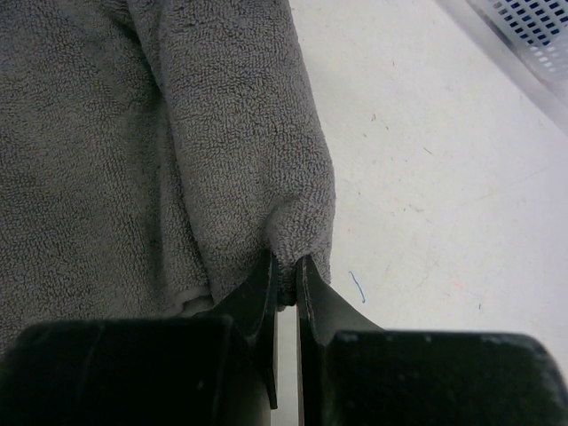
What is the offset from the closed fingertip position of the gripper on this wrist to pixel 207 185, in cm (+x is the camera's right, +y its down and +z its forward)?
(-3.5, -3.2, 0.4)

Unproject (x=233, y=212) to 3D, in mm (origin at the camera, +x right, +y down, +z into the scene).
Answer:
(-25, -3, 151)

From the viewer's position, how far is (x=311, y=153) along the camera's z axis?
0.518ft

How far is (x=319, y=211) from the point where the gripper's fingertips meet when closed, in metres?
0.025

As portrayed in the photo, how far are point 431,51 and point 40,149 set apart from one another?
1.092 feet

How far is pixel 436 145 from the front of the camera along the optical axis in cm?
31.1

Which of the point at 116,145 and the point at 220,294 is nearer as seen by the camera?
the point at 220,294

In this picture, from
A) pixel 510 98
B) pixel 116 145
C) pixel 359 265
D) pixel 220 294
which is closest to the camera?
pixel 220 294

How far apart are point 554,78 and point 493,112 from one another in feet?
0.476

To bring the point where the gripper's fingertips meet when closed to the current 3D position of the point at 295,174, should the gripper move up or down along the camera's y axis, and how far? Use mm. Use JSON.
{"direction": "up", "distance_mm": 37}

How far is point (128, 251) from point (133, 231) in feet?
0.033

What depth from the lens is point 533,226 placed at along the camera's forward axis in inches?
14.56

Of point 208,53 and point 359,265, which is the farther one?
point 359,265

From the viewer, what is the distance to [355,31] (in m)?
0.286

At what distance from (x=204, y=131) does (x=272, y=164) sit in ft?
0.111

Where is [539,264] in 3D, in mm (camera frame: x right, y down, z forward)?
(260, 48, 361)

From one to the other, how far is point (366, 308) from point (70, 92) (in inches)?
8.40

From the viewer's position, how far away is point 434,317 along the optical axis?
0.270 meters

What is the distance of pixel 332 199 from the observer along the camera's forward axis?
16.0 centimetres

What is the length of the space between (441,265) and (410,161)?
0.090 metres

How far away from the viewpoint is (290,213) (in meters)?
0.145

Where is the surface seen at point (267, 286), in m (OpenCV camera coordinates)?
(-0.007, 0.020, 0.103)

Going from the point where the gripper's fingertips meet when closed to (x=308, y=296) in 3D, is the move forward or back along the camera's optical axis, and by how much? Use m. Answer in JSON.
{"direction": "back", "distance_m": 0.055}

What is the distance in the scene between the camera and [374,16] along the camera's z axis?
0.301 meters

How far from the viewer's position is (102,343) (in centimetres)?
3.3

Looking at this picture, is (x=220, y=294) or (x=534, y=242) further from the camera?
(x=534, y=242)

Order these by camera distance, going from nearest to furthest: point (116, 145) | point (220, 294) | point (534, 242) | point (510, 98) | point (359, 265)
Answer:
point (220, 294), point (116, 145), point (359, 265), point (534, 242), point (510, 98)
